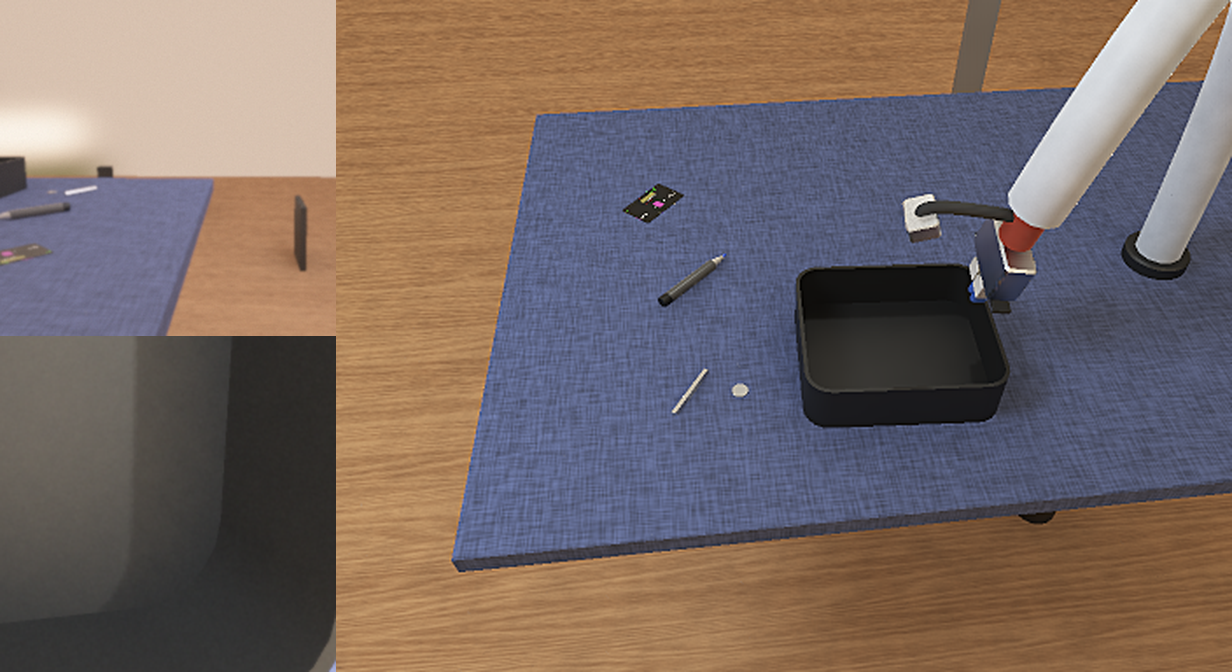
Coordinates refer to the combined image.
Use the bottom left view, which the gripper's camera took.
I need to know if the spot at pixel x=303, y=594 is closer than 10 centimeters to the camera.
No
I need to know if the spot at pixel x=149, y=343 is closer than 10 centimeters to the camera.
No
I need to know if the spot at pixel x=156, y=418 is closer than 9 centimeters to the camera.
No
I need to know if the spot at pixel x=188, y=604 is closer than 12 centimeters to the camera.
No
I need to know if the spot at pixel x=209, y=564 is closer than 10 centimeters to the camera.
No
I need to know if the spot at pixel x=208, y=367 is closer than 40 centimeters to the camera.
Yes
